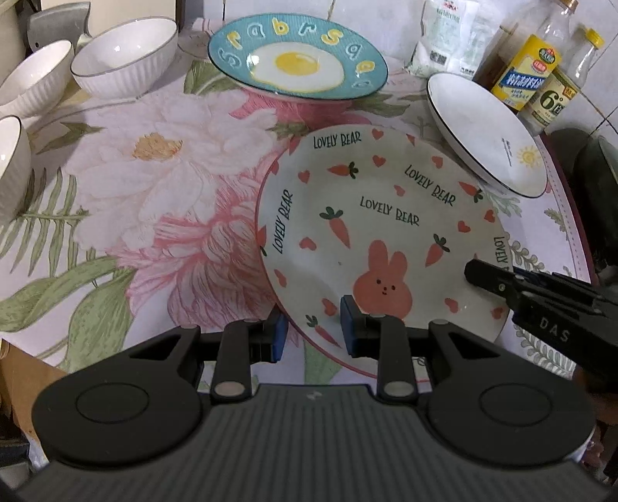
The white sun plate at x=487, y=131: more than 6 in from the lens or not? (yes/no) yes
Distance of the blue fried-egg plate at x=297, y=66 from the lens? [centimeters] It's about 28.6 cm away.
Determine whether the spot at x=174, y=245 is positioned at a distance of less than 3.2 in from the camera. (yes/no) no
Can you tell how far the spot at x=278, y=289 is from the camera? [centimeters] The spot at x=278, y=289 sits about 14.3 cm away.
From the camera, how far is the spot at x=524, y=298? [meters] Close to 0.135 m.
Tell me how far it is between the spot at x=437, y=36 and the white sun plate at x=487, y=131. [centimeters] The distance is about 15.0 cm.
